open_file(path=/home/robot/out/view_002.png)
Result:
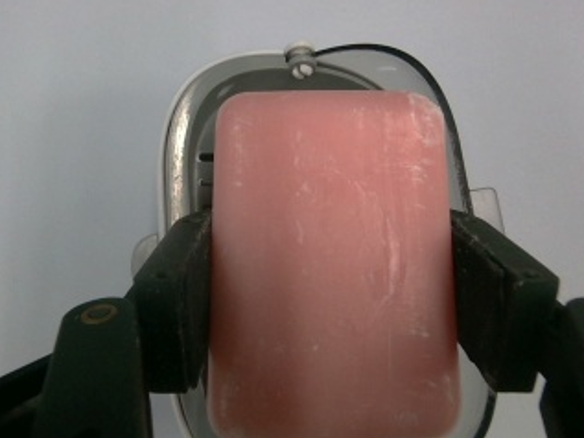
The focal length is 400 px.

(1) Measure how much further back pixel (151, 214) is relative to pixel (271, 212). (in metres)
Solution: By about 0.078 meters.
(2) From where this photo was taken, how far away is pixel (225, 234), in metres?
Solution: Approximately 0.084 meters.
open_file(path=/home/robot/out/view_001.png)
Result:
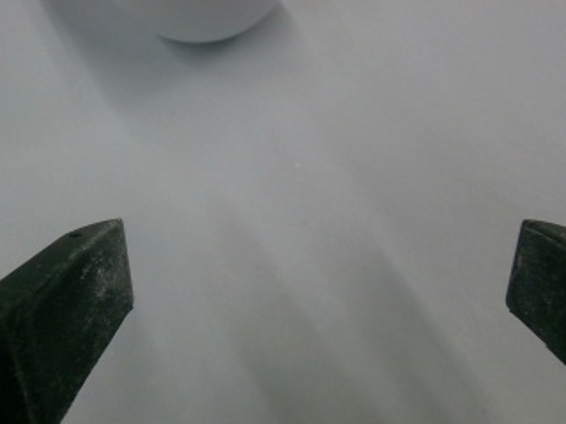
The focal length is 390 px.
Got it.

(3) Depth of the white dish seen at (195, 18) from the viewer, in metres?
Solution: I'd say 0.134 meters.
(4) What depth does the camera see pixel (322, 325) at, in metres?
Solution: 0.125 meters or so.
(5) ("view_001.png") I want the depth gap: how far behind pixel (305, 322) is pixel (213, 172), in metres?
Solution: Around 0.020 meters deeper.
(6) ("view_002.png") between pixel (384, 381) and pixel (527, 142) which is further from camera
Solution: Pixel (527, 142) is the farther one.
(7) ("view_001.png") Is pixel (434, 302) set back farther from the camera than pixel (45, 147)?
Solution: No
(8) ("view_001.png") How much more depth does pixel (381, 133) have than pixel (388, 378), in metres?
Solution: Pixel (381, 133) sits 0.034 meters further back.
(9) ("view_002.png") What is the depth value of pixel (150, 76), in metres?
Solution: Somewhere near 0.172 meters.
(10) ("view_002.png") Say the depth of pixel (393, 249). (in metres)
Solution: Roughly 0.081 meters.
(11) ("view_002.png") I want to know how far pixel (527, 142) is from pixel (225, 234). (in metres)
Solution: Approximately 0.161 meters.
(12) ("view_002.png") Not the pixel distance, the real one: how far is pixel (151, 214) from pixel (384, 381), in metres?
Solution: 0.115 meters or so.
